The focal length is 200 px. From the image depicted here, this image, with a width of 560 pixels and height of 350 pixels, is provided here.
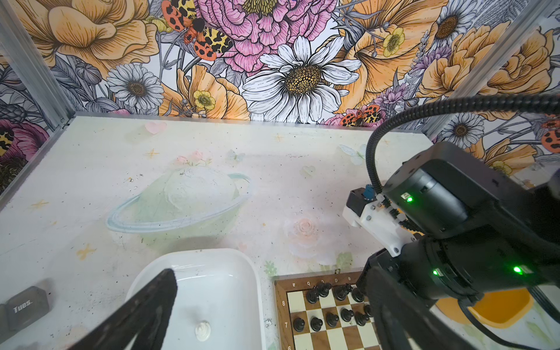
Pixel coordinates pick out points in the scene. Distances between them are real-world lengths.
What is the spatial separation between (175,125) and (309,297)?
1.644ft

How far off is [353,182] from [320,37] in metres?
0.357

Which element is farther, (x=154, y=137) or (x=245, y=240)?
(x=154, y=137)

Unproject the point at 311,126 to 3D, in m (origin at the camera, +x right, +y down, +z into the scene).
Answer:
(0.131, -0.133, 0.669)

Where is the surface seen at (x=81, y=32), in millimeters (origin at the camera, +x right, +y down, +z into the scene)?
(-415, -275, 425)

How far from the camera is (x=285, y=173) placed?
0.501 meters

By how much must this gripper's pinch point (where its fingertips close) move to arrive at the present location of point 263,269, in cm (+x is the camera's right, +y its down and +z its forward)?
(-1.6, 11.6, 25.3)

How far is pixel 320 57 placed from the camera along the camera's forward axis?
53.4 centimetres

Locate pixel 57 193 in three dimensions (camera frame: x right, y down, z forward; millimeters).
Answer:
(-407, 44, 372)

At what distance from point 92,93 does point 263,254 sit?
1.919 feet

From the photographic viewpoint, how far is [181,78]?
0.523m

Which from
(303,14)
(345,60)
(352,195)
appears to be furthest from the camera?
(345,60)

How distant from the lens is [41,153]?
0.420 m

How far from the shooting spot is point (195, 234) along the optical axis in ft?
1.198

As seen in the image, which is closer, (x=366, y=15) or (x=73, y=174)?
(x=73, y=174)

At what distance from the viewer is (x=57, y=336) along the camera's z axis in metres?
0.254

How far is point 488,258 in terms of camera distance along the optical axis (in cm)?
16.3

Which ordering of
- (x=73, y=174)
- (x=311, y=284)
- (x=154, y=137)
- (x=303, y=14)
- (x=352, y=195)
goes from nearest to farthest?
(x=352, y=195) < (x=311, y=284) < (x=73, y=174) < (x=303, y=14) < (x=154, y=137)

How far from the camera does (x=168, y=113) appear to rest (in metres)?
0.589

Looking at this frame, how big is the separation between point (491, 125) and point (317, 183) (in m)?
0.606

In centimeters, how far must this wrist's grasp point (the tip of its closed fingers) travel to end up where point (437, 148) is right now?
17.5

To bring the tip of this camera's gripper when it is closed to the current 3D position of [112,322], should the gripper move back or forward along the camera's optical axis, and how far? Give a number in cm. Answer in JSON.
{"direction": "back", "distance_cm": 3.0}

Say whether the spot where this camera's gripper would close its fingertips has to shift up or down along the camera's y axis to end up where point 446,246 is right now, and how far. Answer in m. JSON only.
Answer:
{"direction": "down", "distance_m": 0.020}

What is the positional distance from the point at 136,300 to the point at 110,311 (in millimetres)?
307

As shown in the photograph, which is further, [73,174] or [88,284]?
[73,174]

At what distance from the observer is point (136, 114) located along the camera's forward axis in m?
0.576

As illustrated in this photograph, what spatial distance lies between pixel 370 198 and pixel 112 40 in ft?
2.001
